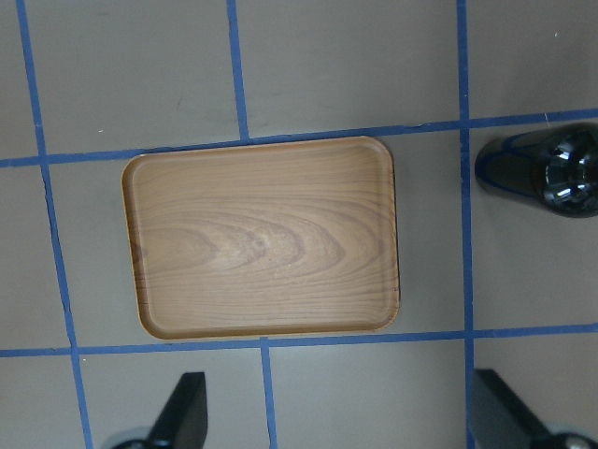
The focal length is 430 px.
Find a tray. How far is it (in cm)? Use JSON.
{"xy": [262, 239], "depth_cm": 50.6}
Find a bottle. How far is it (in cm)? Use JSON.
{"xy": [552, 167], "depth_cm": 32.1}
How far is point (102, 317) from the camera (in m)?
0.54
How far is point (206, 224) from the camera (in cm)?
50.8
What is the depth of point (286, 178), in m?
0.49
